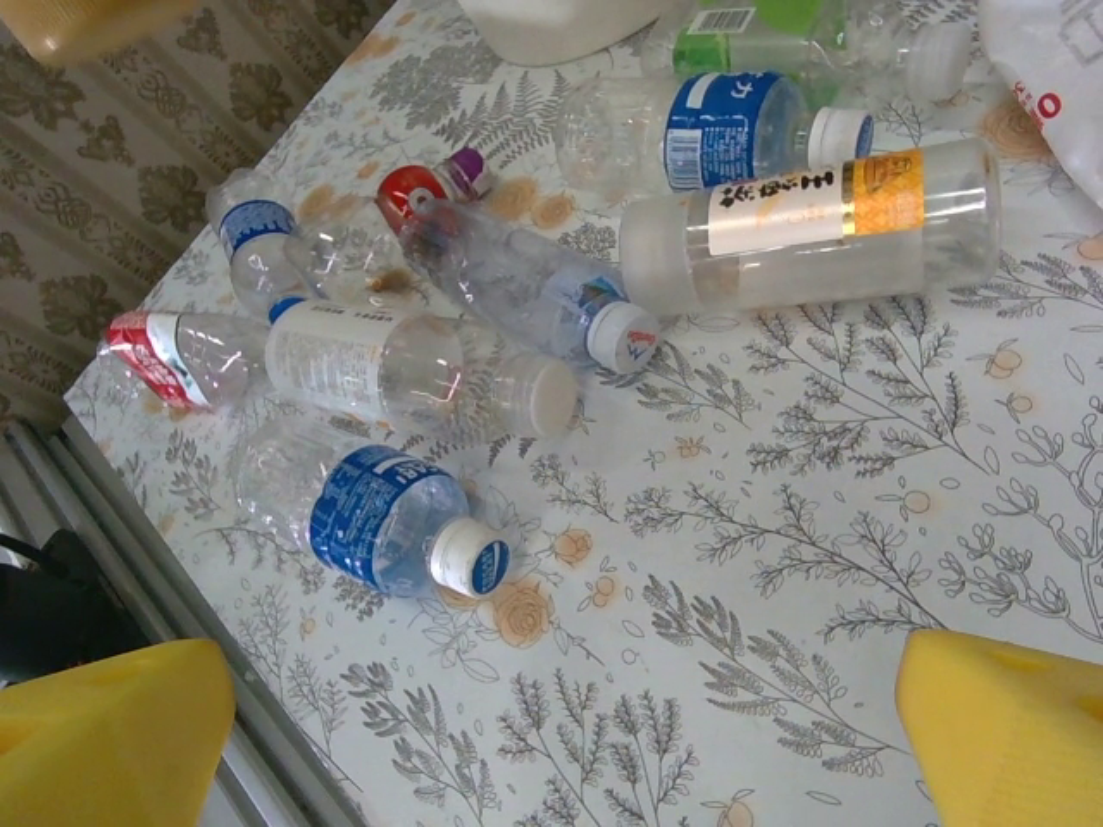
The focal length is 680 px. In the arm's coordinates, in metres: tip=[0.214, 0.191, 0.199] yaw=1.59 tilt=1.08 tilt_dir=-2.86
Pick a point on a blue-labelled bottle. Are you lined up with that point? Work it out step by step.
Blue-labelled bottle: pixel (376, 512)
Spot straight below the gripper: (792, 772)
Error right in the picture ≈ -0.145 m
Error up in the picture ≈ 0.104 m
Picture right, in the arm's axes = (cos(yaw), sin(yaw)) = (cos(1.59), sin(1.59)) = (-0.019, 1.000)
Picture up, in the arm's axes = (-sin(yaw), cos(yaw)) = (-1.000, -0.019)
Move = error right · picture right + error up · picture up = -0.145 · (-0.019, 1.000) + 0.104 · (-1.000, -0.019) = (-0.101, -0.147) m
New position = tip + move = (0.214, 0.191) + (-0.101, -0.147) = (0.113, 0.044) m
Distance to move = √((-0.101)² + (-0.147)²) = 0.178 m
Lined up (within 0.02 m)? 0.178 ≥ 0.02, so no
